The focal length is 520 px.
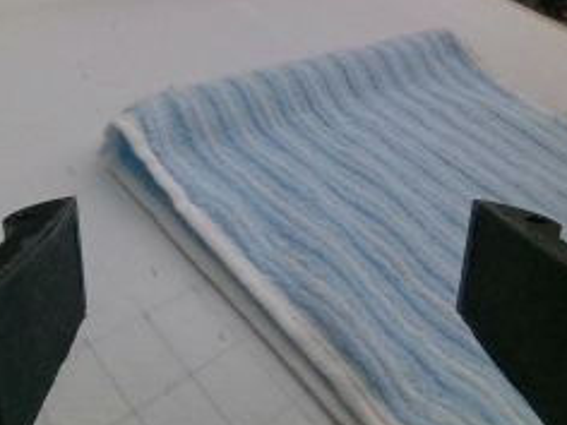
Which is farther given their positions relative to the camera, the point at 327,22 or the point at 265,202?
the point at 327,22

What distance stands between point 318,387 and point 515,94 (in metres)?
0.285

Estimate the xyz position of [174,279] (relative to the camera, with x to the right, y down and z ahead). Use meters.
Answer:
(-0.037, 0.022, 0.172)

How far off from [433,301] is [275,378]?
75 mm

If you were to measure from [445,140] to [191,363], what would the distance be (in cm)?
20.7

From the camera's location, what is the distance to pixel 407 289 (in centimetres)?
20.3

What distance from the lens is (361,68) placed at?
302 mm

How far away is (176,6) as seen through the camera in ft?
1.078

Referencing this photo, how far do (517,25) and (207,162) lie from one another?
410mm

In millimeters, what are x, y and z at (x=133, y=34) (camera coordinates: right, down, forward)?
(-85, -100, 284)

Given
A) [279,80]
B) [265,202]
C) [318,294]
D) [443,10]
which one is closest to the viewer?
[318,294]

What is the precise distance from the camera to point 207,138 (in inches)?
9.07

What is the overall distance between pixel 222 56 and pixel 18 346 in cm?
25.2

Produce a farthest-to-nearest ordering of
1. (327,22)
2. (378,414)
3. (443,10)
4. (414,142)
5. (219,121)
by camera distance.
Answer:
(443,10) → (327,22) → (414,142) → (219,121) → (378,414)

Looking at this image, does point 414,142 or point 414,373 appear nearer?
point 414,373

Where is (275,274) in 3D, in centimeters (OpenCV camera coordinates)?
(-0.4, 2.2, 18.7)

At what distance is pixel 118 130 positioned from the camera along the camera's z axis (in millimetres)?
193

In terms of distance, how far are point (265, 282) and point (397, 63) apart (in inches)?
7.75

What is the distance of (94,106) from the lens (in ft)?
0.743

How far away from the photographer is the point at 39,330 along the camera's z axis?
76mm

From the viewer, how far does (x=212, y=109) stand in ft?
0.758

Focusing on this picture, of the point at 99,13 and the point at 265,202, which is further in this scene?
the point at 99,13

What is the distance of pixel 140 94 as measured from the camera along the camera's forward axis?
24.3cm
